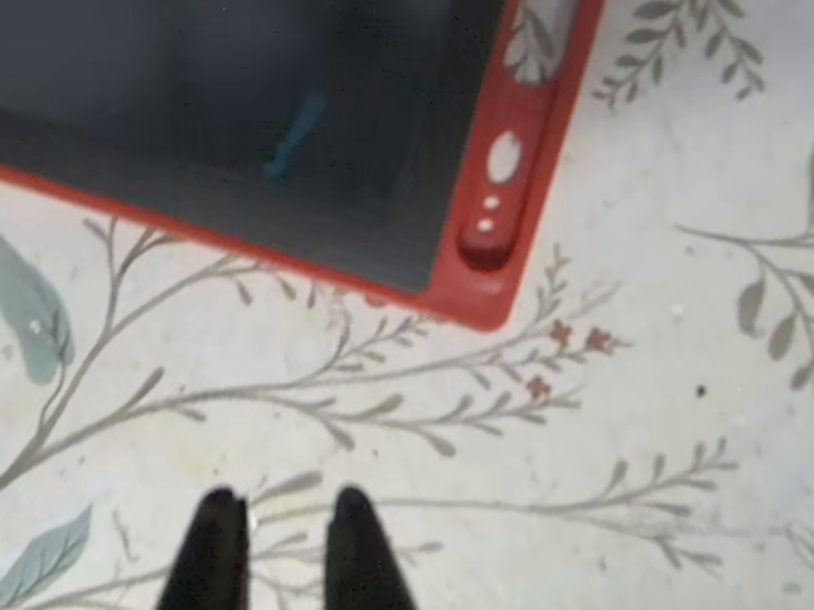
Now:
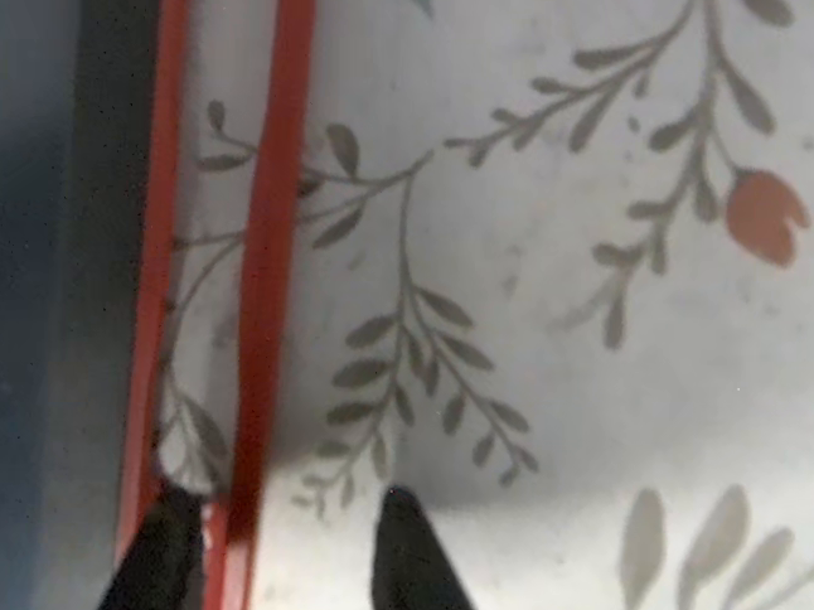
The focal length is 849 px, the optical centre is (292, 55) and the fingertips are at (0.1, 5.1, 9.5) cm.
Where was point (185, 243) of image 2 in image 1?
out of view
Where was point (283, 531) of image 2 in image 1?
[583, 114]
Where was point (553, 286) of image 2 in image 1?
out of view
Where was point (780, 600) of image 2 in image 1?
out of view
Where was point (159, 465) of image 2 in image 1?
[506, 57]
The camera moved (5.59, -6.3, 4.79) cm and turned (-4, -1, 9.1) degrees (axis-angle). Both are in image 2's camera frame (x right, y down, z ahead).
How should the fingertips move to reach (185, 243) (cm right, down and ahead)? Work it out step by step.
Match in image 1: out of view, so can't triangulate
Depth by eye ≈ 9.9 cm
Right of the camera ≈ -1.2 cm
Down from the camera ≈ 2.0 cm
From the fingertips = (right, down, depth) − fingertips = (-1.2, 2.0, 9.9) − (0.1, 5.1, 9.5) = (-1.3, -3.1, 0.4) cm
Is that point where the fingertips would close? no
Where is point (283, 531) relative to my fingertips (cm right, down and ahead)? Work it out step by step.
Match in image 1: (583, 114)
Lens distortion: small
With the camera's turn undone = (583, 114) rotated by (4, 1, -9.1) degrees = (600, 7)
Disparity in y = 7 − 531 = -524 px
Pixels from centre = 7 − 55 = -48 px
Depth = (focal length × move down − pixels from centre × move ahead) ÷ disparity = (849 × (-6.3) − (-48) × 4.79) ÷ (-524) = (-5348.7 − (-229.92)) ÷ (-524) = -5118.78 ÷ (-524) = 9.8 cm
Right of the camera ≈ -0.1 cm
Down from the camera ≈ 5.1 cm
From the fingertips = (right, down, depth) − fingertips = (-0.1, 5.1, 9.8) − (0.1, 5.1, 9.5) = (-0.2, 0.0, 0.3) cm
Is that point where the fingertips would close? yes
